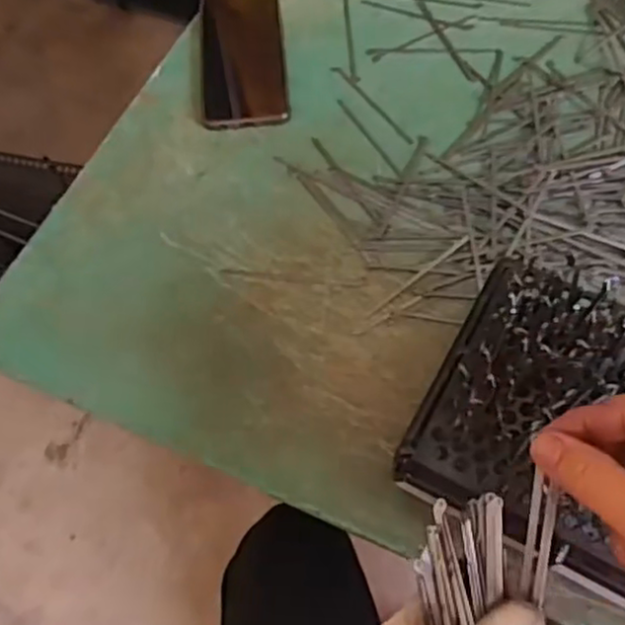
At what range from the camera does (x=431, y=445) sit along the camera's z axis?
1.192 ft

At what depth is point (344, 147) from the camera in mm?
569

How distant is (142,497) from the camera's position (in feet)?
3.464

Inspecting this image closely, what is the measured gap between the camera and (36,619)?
998 millimetres

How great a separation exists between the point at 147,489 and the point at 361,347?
2.271 feet

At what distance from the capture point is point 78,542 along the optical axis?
102.4 cm

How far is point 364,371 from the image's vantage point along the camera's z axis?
1.561ft

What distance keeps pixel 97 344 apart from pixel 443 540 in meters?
0.297

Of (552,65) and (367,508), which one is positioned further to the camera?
(552,65)

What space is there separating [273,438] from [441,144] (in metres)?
0.282

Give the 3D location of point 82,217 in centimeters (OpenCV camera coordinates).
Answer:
(-18.5, -7.6, 54.9)

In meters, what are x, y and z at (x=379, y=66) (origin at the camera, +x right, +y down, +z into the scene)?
(0.061, -0.222, 0.612)

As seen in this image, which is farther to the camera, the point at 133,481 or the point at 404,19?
the point at 133,481

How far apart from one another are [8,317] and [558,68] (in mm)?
503

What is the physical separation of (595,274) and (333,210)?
0.668 ft

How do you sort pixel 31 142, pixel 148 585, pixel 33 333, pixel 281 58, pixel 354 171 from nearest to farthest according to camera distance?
pixel 33 333 → pixel 354 171 → pixel 281 58 → pixel 148 585 → pixel 31 142

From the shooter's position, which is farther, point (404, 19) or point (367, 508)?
point (404, 19)

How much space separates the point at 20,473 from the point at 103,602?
9.68 inches

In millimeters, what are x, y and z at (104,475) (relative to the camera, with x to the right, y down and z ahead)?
(-327, 256, 1074)

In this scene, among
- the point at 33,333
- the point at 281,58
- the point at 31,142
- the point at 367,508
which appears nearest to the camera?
the point at 367,508

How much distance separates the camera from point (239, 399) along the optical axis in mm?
474

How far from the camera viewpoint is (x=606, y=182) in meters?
0.535

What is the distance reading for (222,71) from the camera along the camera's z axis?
60.7cm
